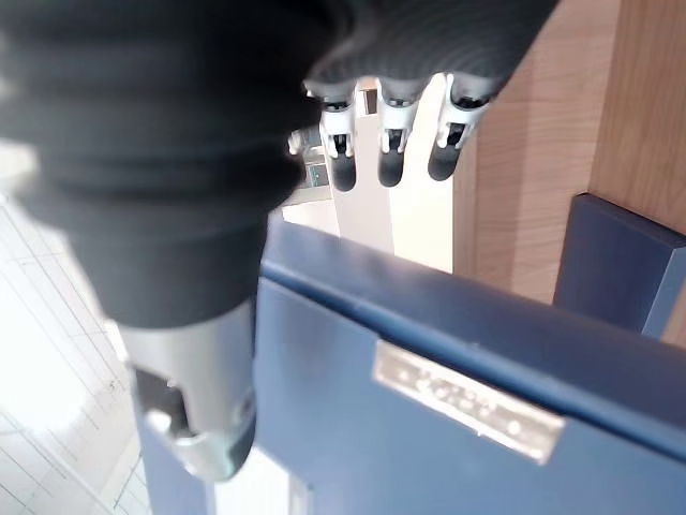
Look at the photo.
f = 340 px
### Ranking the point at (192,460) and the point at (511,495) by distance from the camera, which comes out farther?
the point at (511,495)

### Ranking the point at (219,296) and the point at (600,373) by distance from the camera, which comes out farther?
the point at (600,373)

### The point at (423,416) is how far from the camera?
5.4 in

